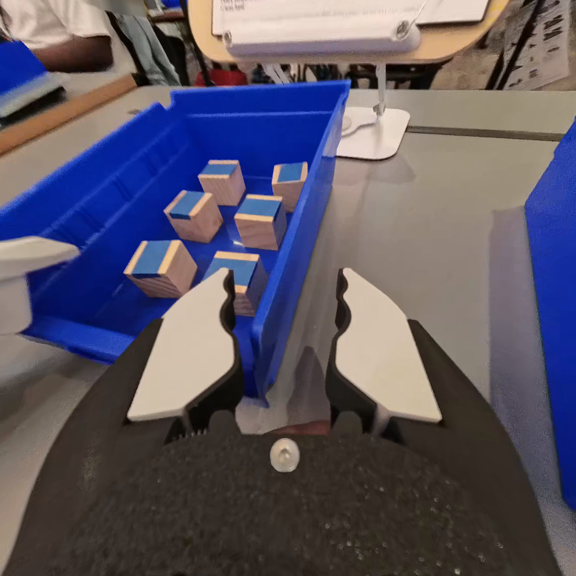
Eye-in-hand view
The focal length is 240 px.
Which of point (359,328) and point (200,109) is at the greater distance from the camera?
point (200,109)

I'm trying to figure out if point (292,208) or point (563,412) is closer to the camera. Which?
point (563,412)

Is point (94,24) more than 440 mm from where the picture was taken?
yep

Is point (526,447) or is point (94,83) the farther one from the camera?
point (94,83)

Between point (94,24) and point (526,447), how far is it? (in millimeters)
1494 mm

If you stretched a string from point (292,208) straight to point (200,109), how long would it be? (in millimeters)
166 mm

